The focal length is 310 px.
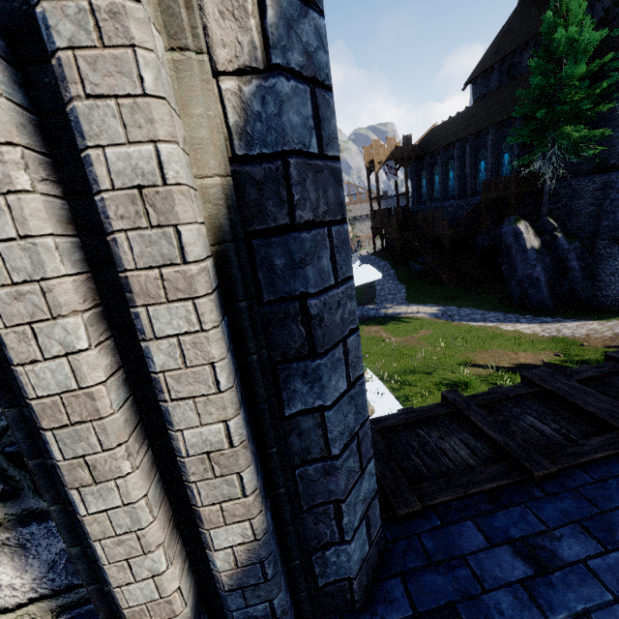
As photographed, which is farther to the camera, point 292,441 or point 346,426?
point 346,426

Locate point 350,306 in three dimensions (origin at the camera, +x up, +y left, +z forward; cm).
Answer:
(2, -18, 139)

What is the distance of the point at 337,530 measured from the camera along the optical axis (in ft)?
4.81

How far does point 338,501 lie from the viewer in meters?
1.42

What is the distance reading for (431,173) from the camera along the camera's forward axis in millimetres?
38469

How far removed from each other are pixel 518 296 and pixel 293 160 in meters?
26.3

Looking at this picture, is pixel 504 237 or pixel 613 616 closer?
pixel 613 616

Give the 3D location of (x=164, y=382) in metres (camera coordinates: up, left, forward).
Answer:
(-0.21, 0.41, 0.87)

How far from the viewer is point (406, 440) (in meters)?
2.73

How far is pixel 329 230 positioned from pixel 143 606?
59.4 inches

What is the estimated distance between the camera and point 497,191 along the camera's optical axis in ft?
81.7

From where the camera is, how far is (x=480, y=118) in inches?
1168

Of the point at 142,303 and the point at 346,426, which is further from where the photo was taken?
the point at 346,426

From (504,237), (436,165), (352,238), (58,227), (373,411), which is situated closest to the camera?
(58,227)

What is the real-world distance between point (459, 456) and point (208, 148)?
2.71 meters

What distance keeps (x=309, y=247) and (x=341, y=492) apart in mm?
1103

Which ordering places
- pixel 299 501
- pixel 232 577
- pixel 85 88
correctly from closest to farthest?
pixel 85 88 → pixel 232 577 → pixel 299 501

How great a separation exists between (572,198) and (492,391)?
26482 millimetres

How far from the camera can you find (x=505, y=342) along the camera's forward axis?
17266 mm

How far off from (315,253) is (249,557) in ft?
3.59

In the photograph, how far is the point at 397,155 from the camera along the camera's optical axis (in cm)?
3775

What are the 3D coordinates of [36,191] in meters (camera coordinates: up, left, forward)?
(0.29, 0.67, 0.76)

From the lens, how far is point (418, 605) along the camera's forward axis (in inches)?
62.6
